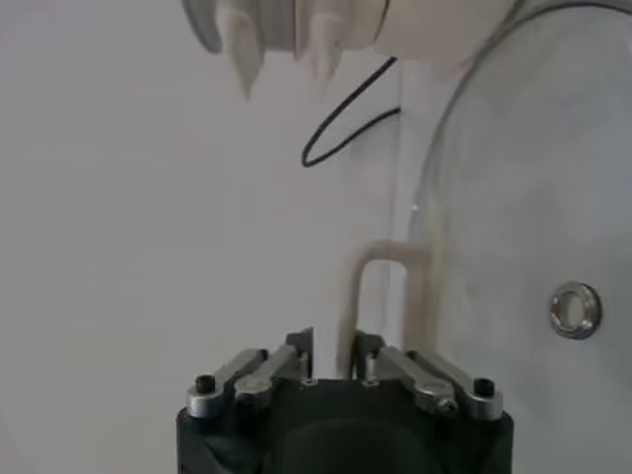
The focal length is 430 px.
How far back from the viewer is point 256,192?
23.25 inches

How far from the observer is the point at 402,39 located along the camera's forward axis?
0.269 metres

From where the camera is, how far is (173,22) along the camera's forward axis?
1.941 feet

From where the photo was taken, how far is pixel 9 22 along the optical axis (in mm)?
582

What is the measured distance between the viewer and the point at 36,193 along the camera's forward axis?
57.6 cm

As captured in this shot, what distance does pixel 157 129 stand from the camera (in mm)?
586

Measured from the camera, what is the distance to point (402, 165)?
0.584 m

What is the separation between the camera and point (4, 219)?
573 mm

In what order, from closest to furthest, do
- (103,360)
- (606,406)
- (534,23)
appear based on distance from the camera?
(606,406)
(534,23)
(103,360)

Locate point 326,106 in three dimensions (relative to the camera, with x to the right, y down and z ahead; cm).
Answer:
(1.4, -18.3, 60.1)

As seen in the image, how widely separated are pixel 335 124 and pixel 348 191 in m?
0.096

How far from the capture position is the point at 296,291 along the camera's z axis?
58.9 cm

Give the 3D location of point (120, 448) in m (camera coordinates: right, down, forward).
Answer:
(-0.268, 0.289, 0.566)

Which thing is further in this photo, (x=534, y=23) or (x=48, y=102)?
(x=48, y=102)

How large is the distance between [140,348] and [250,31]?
1.524 feet

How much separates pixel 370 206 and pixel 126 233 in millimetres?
339

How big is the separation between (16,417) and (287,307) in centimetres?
40.0

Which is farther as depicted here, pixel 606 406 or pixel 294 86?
pixel 294 86

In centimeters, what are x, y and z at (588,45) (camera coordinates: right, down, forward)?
(14.4, -10.1, 22.7)

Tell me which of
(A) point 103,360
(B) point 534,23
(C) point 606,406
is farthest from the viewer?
(A) point 103,360

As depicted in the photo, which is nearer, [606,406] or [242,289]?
[606,406]

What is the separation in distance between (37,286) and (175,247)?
0.196m

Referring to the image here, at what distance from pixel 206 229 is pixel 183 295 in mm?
96
